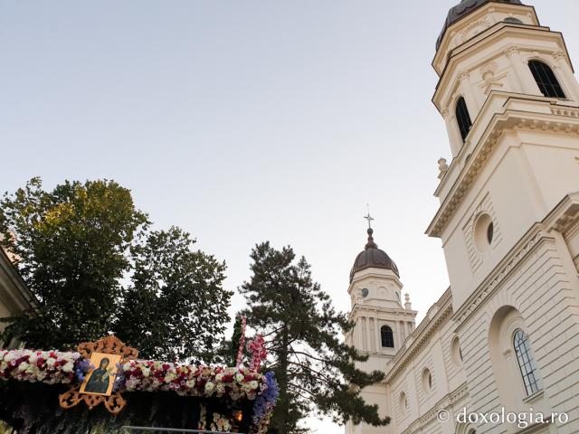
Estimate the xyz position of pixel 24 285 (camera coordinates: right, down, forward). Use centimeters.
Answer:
(-1250, 323, 2120)

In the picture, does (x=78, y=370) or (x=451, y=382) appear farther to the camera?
(x=451, y=382)

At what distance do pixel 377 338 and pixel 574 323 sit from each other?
3429 centimetres

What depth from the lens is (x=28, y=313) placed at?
66.5 ft

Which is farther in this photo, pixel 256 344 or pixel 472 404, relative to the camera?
pixel 472 404

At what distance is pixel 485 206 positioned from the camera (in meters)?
19.8

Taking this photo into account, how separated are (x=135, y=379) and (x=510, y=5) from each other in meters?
28.9

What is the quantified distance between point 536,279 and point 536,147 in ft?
19.1

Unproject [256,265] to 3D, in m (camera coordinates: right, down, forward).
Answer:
(-1.84, 2.69, 24.95)

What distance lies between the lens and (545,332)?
48.0 feet

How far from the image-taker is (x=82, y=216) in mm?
19328

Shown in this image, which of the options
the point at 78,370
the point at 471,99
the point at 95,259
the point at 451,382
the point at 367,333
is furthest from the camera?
the point at 367,333

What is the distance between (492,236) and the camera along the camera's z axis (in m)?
19.3

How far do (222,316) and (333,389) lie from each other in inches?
248

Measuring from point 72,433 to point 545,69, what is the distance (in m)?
25.9

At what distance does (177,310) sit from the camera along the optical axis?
21047 mm

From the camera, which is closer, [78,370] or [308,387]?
[78,370]

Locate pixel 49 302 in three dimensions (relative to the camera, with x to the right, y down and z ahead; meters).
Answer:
(-10.09, 3.59, 18.86)

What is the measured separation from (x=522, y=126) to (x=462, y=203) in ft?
15.2

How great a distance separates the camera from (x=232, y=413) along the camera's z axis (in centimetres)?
994

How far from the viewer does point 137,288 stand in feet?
67.4

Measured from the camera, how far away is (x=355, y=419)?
20094 millimetres

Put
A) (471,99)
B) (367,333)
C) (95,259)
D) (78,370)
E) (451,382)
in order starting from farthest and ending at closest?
1. (367,333)
2. (451,382)
3. (471,99)
4. (95,259)
5. (78,370)
